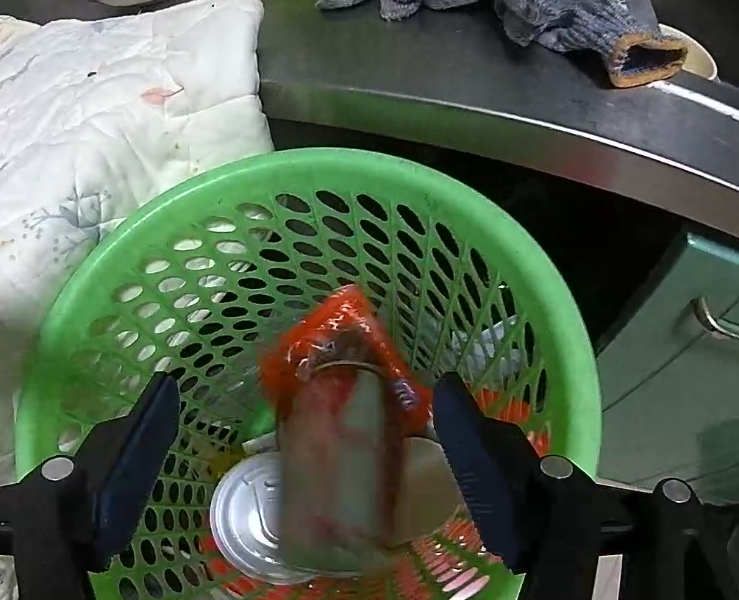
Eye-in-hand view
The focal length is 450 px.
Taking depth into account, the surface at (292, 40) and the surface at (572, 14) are 0.172 m apart.
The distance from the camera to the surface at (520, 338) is 0.209 m.
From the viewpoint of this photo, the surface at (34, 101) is 0.253 m away.
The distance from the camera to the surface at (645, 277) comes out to 0.272 m.
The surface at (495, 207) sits 0.204 m from the camera.
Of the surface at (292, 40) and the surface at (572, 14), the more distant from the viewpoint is the surface at (292, 40).
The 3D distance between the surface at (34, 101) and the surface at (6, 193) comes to 0.114 m.
